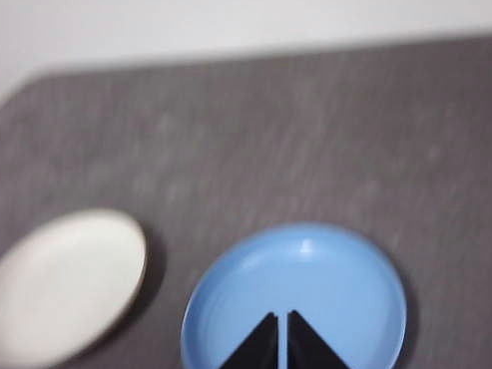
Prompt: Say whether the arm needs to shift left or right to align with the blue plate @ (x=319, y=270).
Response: right

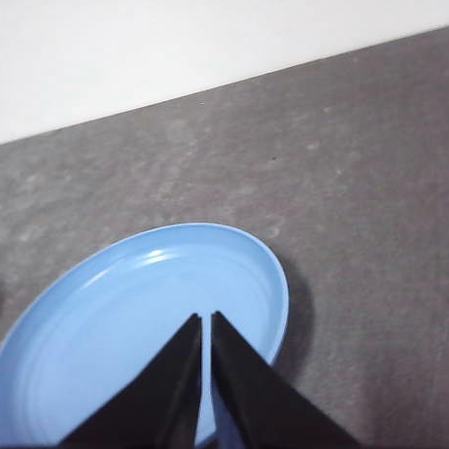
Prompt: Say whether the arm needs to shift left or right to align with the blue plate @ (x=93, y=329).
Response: left

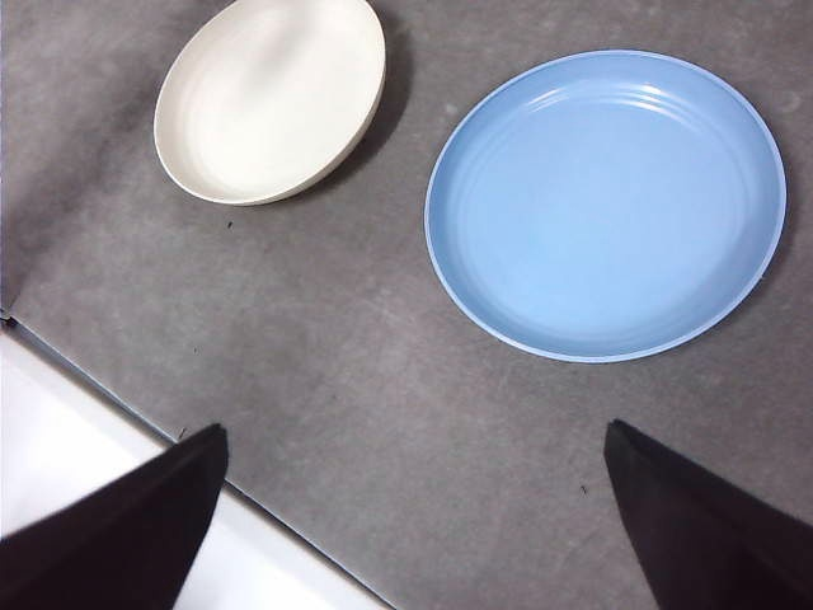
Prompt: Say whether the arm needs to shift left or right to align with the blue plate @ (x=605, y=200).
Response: right

